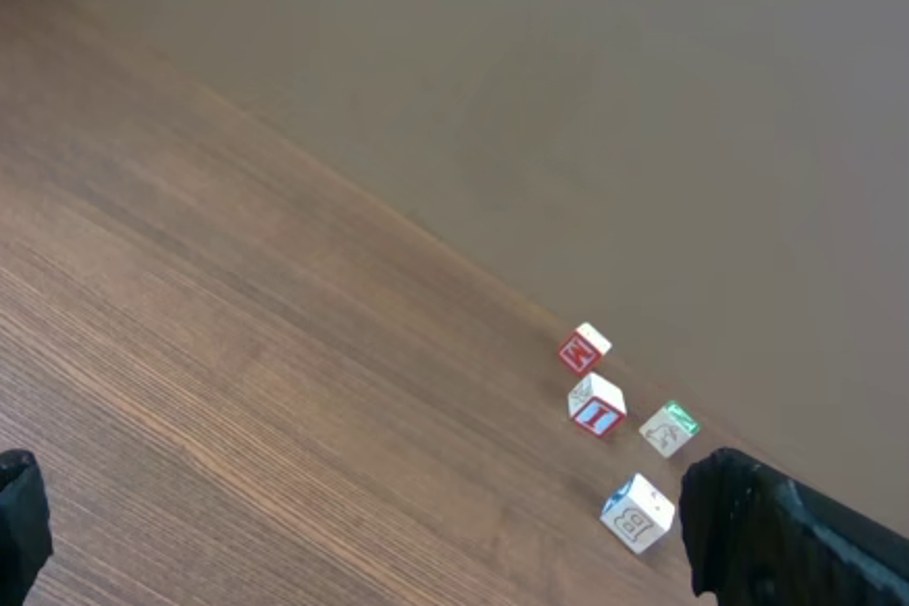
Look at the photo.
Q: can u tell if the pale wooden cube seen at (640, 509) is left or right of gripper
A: Right.
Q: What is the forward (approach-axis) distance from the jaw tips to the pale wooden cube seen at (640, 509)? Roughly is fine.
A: Approx. 9 in.
